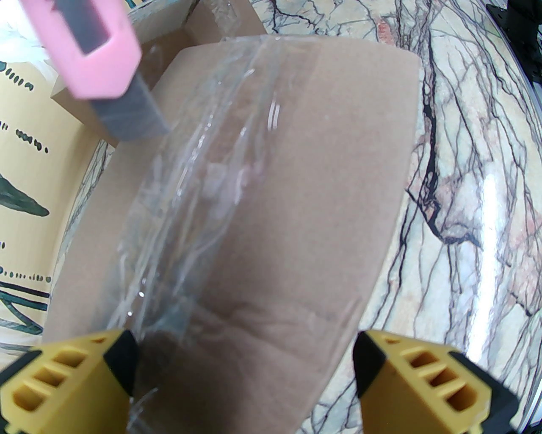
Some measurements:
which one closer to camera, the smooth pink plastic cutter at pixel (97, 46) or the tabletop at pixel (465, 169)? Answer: The smooth pink plastic cutter.
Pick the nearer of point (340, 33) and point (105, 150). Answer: Point (340, 33).
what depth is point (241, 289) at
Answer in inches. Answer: 3.3 in.
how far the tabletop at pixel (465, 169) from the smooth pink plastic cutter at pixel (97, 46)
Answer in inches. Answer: 11.1 in.
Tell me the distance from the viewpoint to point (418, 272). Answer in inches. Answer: 7.6 in.
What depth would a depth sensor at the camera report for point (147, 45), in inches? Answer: 7.2 in.
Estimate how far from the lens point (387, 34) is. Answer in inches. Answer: 11.3 in.
